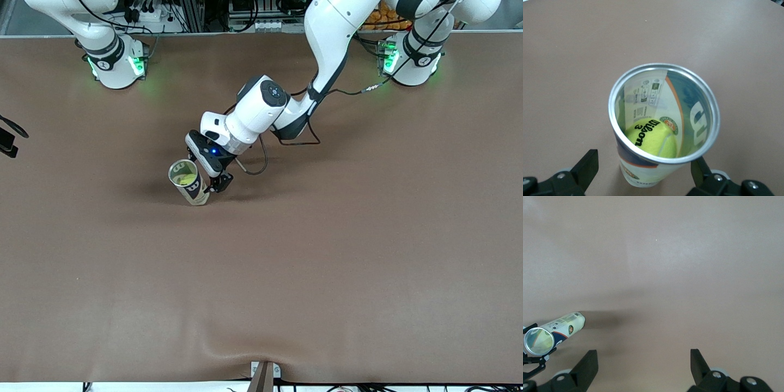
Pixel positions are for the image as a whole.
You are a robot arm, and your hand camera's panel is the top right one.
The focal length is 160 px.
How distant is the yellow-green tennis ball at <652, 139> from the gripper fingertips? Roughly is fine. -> About 2 centimeters from the yellow-green tennis ball at <652, 139>.
